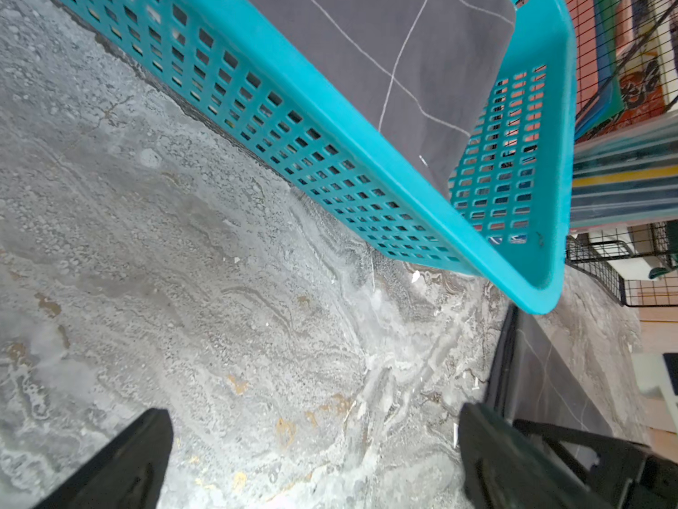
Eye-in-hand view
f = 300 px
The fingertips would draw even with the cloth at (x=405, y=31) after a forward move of 0.16 m.
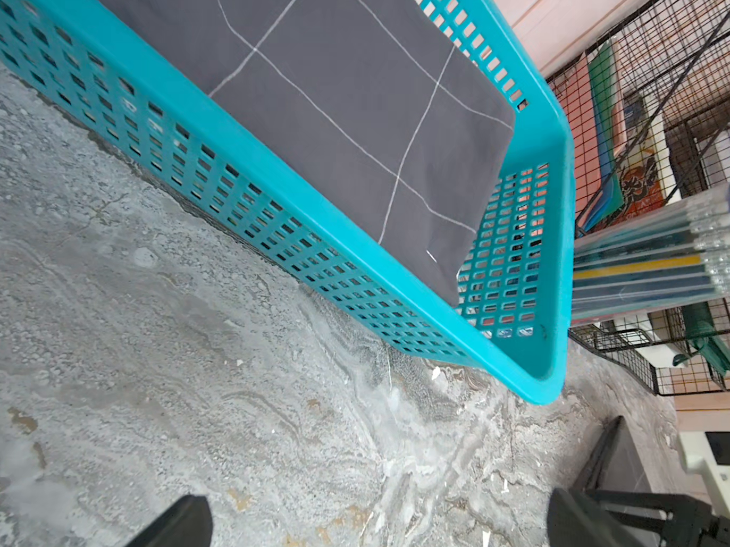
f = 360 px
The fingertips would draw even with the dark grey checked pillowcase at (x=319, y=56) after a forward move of 0.18 m.
